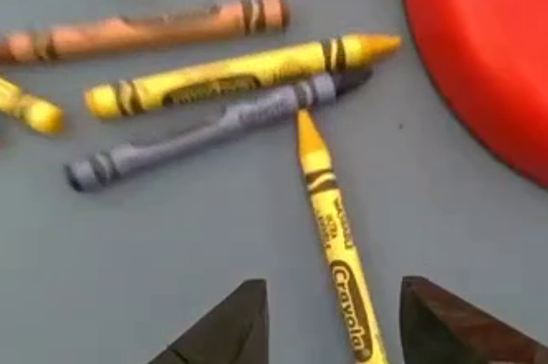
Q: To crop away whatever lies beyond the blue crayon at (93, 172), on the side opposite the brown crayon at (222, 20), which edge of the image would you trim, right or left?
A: left
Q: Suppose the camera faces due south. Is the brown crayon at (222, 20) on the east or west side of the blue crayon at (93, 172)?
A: west
